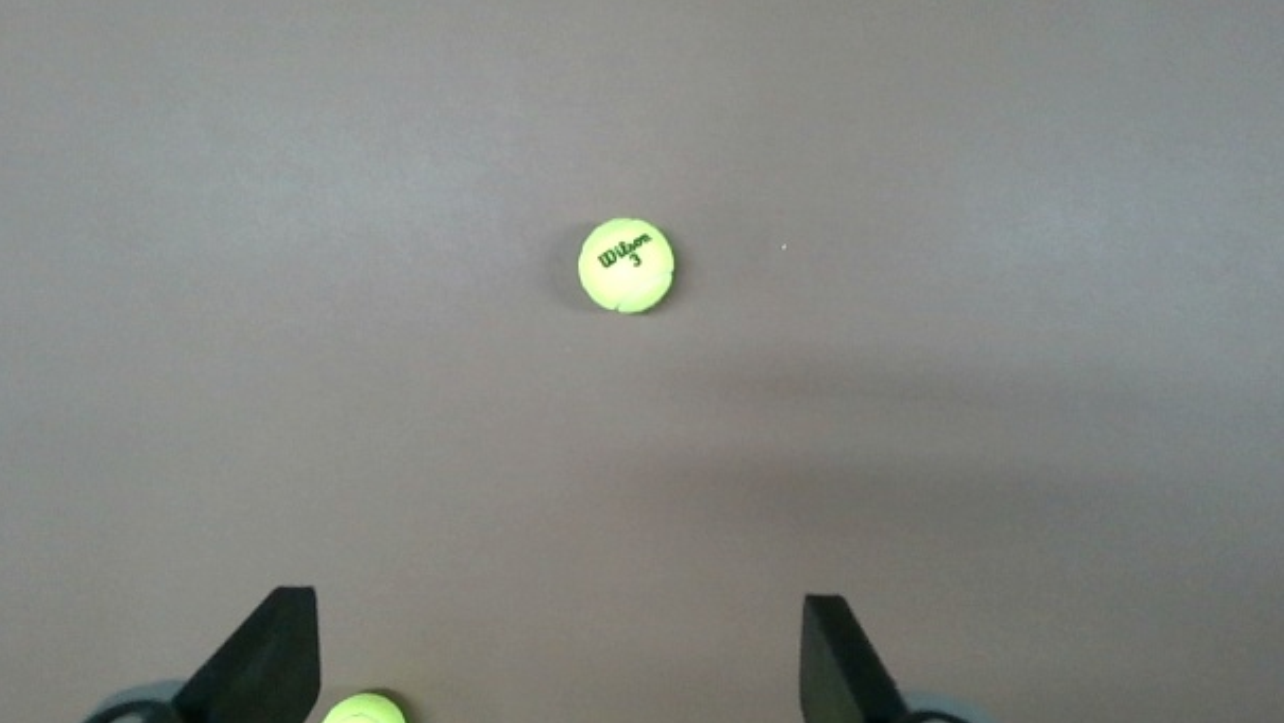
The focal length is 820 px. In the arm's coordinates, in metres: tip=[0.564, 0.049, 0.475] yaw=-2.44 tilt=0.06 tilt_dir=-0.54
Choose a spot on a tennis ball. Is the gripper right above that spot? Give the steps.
Tennis ball: at (628, 261)
Spot straight below the gripper: (613, 389)
Gap right in the image ≈ 0.014 m
Gap up in the image ≈ 0.096 m
Image right, in the arm's axes = (cos(yaw), sin(yaw)) = (cos(-2.44), sin(-2.44)) = (-0.764, -0.645)
Image up, in the arm's axes = (-sin(yaw), cos(yaw)) = (0.645, -0.764)
Move = gap right · image right + gap up · image up = 0.014 · (-0.764, -0.645) + 0.096 · (0.645, -0.764) = (0.051, -0.082) m
New position = tip + move = (0.564, 0.049) + (0.051, -0.082) = (0.615, -0.033) m
Distance to move = √(0.051² + (-0.082)²) = 0.097 m
Lined up (within 0.02 m)? 0.097 ≥ 0.02, so no
